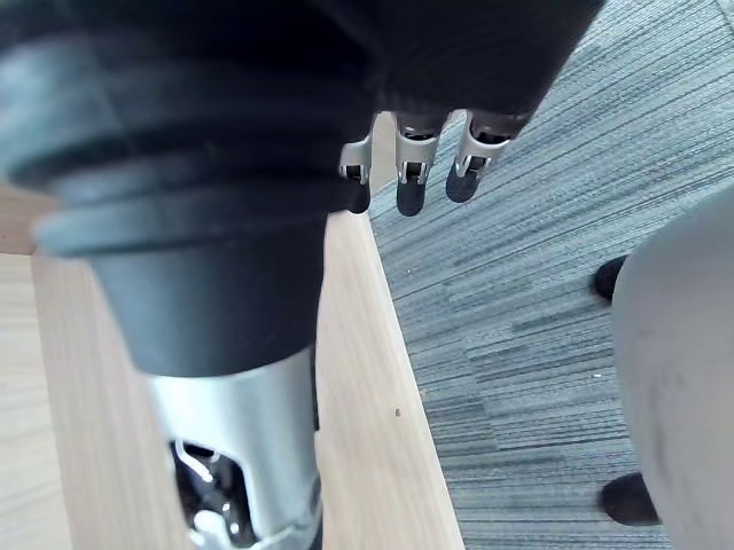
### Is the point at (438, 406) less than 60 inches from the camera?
yes

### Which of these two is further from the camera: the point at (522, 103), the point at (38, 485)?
the point at (38, 485)

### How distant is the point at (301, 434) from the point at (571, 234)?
23.6 inches

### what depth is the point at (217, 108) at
1.7 inches

